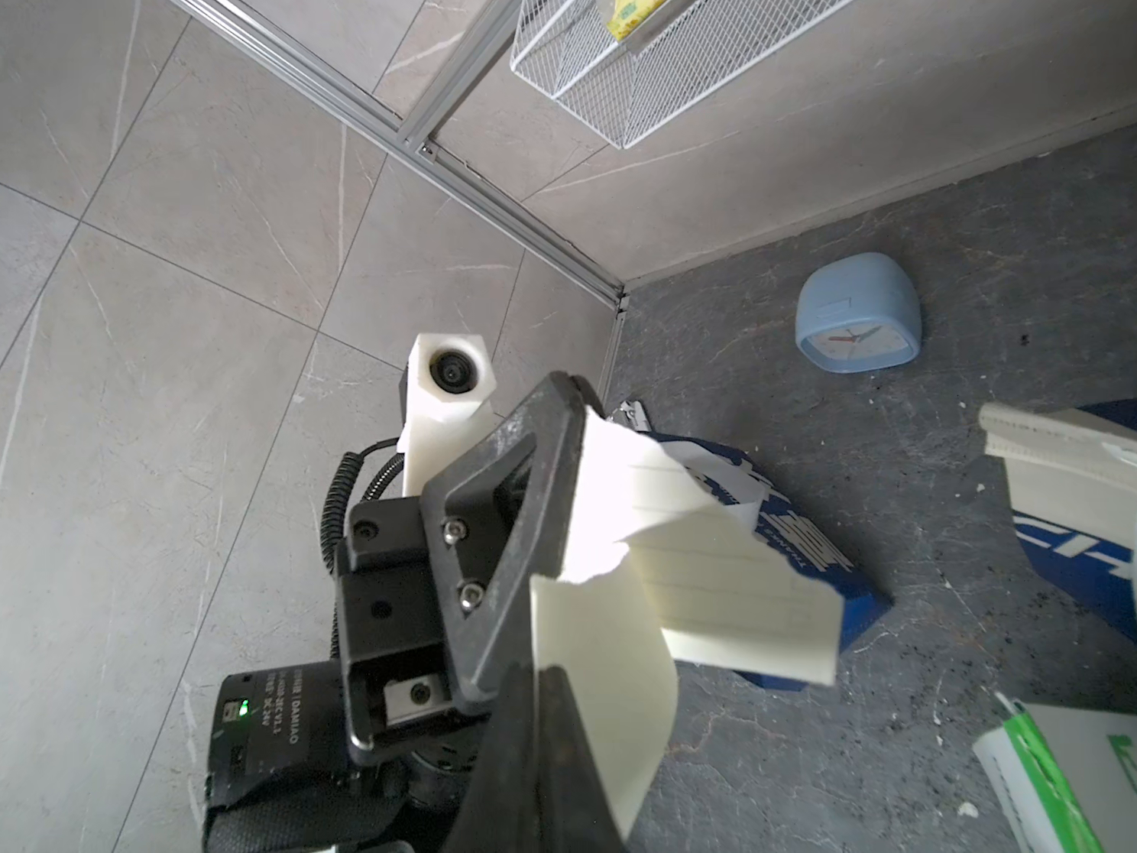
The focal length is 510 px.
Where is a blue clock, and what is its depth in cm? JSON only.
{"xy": [858, 316], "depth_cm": 44.7}
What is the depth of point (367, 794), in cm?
18.4
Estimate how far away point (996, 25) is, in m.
0.413
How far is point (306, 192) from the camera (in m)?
0.664
